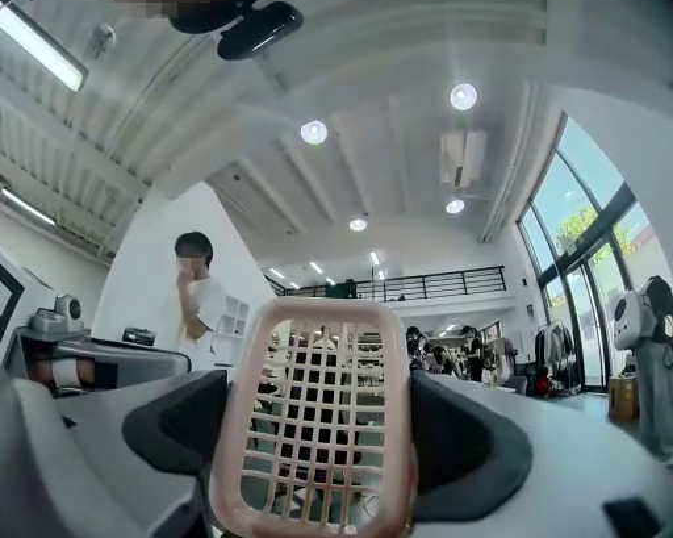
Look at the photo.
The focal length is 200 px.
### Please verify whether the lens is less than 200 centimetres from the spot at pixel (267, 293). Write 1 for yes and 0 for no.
0

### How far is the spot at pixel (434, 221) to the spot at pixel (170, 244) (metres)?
approx. 7.158 metres

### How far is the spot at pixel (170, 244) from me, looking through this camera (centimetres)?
approx. 168.8 centimetres

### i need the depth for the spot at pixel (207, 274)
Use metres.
approx. 1.031 metres

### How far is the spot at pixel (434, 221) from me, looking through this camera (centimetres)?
approx. 648.9 centimetres

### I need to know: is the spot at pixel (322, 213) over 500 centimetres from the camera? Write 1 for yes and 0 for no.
1

